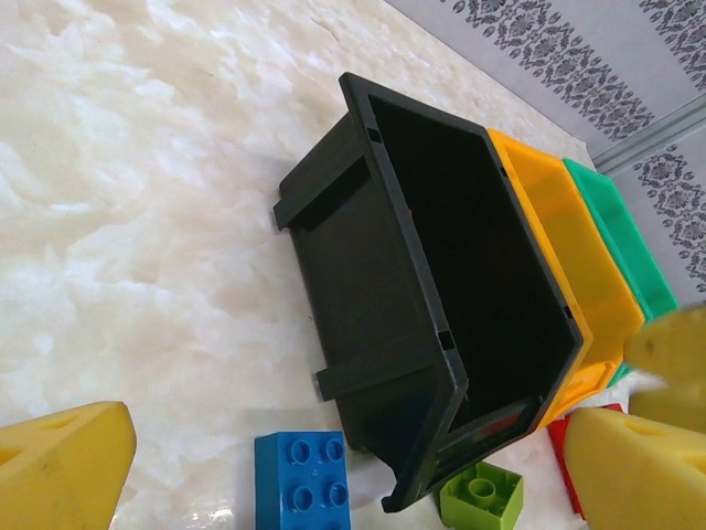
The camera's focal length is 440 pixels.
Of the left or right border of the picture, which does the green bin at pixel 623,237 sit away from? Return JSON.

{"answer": "left"}

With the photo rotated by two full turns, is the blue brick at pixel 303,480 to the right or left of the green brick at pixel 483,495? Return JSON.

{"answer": "left"}

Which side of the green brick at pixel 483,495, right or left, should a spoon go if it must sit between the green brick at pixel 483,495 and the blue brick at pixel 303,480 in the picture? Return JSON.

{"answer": "left"}

